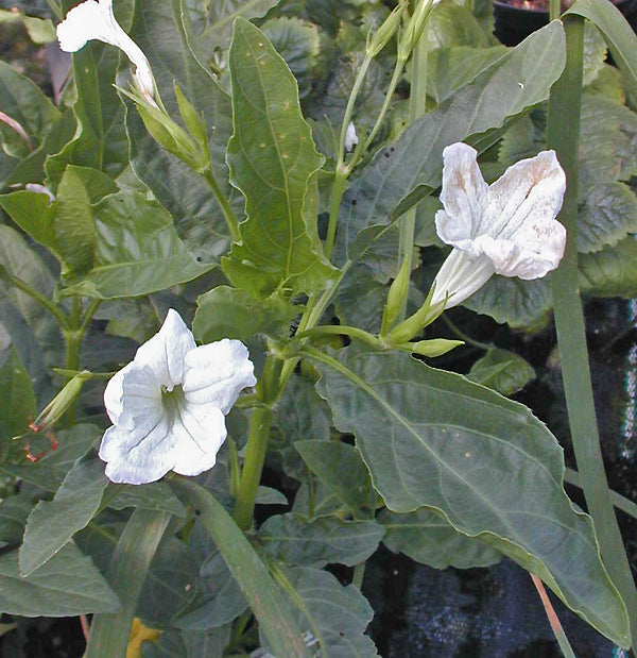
- sensor-to-flower petal at 461,196 distance: 12.4 in
- more distant of the narrow lance-shaped leaf at 470,471 / the surface at 9,161: The surface at 9,161
- the surface at 59,515 depth: 12.4 in
- depth to the surface at 589,165: 19.1 in
- camera range to the surface at 93,252: 14.9 in
